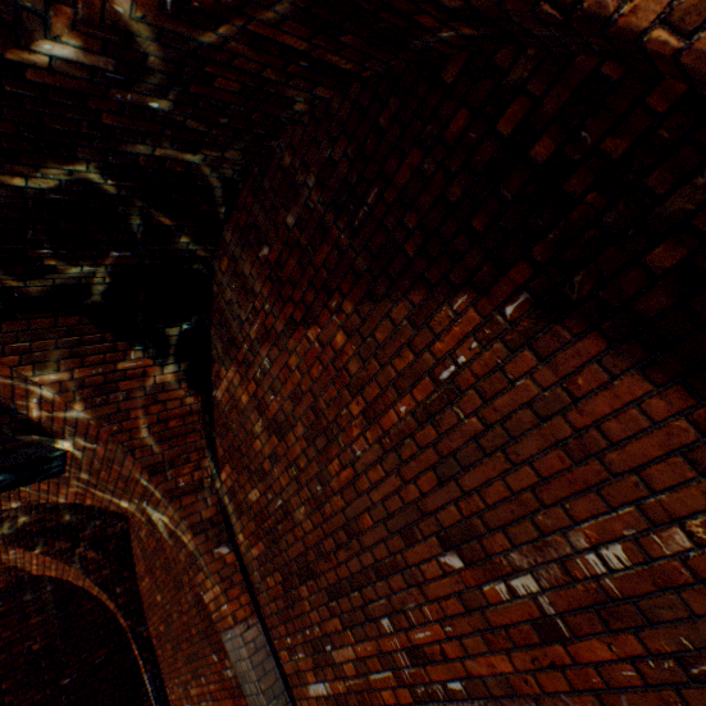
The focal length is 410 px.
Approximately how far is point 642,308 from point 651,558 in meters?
0.86

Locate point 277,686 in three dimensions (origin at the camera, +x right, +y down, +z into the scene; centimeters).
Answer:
(-66, 285, 363)

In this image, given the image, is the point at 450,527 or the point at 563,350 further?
the point at 450,527

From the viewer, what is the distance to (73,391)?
10.6 ft

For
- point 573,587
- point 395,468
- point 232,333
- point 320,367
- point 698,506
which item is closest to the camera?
point 698,506

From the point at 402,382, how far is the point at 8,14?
2.18 metres

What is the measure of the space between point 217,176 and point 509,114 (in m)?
1.92

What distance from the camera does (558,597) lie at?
1.74 meters

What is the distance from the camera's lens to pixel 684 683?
1476mm

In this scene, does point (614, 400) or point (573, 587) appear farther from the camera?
point (573, 587)

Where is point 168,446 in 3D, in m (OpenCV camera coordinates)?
(-1.75, 0.88, 3.85)

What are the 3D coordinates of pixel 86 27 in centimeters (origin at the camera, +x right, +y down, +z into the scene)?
(-100, -121, 144)

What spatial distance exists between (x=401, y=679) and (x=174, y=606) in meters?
4.51

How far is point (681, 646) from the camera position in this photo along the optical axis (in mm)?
1464

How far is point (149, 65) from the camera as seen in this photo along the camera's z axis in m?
1.70

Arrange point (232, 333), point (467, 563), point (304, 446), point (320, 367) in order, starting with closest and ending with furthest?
1. point (467, 563)
2. point (320, 367)
3. point (304, 446)
4. point (232, 333)

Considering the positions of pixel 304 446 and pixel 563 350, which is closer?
pixel 563 350

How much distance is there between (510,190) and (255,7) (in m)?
1.14

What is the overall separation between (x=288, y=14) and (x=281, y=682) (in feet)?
15.3

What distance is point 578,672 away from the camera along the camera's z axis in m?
1.74

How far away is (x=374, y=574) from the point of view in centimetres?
255

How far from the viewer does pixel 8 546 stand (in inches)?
224

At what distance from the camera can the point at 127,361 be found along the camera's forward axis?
3432 millimetres
